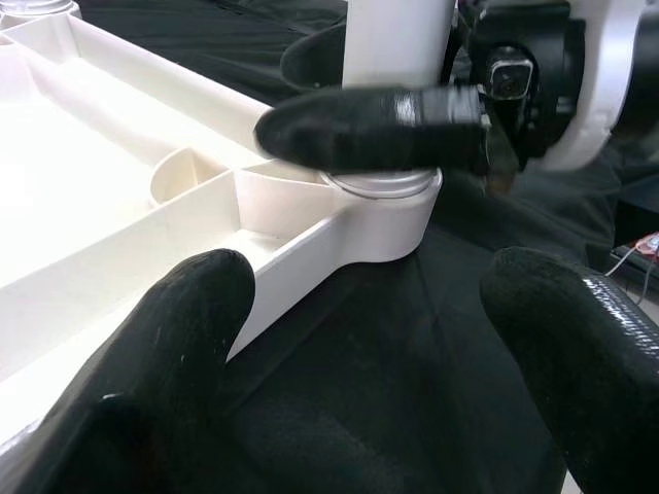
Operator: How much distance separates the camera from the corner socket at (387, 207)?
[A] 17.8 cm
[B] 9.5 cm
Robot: [A]
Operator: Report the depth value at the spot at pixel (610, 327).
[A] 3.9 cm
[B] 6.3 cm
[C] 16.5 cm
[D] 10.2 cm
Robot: [B]
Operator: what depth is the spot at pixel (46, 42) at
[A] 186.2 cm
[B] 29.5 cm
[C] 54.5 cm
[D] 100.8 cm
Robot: [B]
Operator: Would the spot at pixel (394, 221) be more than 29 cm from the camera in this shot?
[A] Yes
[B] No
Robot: [B]
